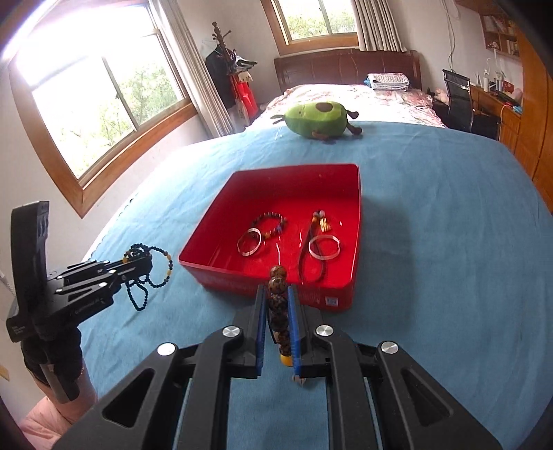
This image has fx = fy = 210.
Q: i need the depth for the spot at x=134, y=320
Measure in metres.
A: 0.326
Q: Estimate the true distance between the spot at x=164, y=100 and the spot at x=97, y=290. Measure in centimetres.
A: 213.8
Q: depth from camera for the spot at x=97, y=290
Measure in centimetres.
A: 12.2
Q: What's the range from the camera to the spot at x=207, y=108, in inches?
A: 68.0
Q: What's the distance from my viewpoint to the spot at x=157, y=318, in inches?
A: 12.5
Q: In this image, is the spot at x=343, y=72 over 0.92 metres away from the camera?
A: yes
